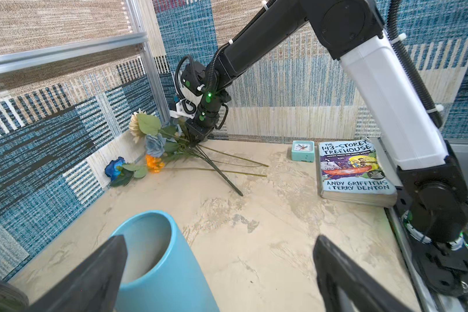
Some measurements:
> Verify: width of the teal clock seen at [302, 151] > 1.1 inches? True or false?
true
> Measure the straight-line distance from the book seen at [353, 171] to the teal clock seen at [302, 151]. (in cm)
Best guess: 13 centimeters.
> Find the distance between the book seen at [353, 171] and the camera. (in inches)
Somewhere near 18 inches.
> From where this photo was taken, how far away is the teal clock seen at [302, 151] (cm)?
About 56 centimeters.
